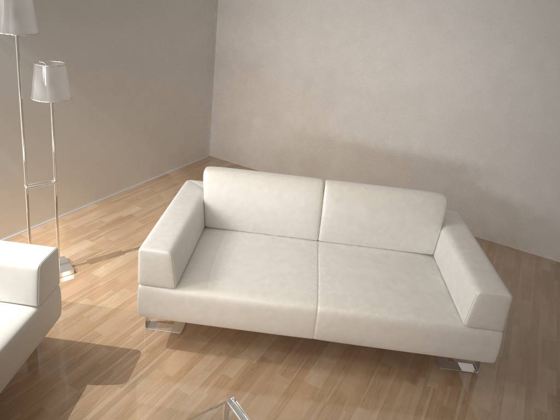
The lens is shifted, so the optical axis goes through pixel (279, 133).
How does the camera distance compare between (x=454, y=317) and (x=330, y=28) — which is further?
(x=330, y=28)

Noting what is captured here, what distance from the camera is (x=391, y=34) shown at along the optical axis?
3977mm

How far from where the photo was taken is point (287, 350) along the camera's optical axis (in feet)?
8.30

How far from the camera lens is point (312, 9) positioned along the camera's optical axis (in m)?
4.27

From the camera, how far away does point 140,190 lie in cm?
422

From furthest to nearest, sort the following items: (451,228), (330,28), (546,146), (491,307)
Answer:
(330,28)
(546,146)
(451,228)
(491,307)

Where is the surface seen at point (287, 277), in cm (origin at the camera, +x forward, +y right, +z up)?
(247, 4, -74)

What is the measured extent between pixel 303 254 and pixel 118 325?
1.07 meters

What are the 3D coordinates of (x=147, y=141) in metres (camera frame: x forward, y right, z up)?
(4.29, -1.19, -0.07)

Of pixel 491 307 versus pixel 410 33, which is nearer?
pixel 491 307

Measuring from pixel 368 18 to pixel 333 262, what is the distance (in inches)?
87.6

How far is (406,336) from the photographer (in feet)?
7.53

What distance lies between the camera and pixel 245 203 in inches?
112

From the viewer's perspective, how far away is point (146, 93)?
13.6ft

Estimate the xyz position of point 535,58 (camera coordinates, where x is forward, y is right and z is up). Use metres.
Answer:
(3.50, 1.87, 0.55)

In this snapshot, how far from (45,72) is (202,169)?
7.91ft

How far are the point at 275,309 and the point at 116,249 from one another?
1476 millimetres

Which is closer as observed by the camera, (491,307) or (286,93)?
(491,307)

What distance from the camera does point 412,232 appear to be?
9.24 ft

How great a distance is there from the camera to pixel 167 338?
253 cm

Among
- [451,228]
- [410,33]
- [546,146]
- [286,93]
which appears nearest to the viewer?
[451,228]

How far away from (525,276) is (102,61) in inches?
138

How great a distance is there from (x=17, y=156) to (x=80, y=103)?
0.59 meters
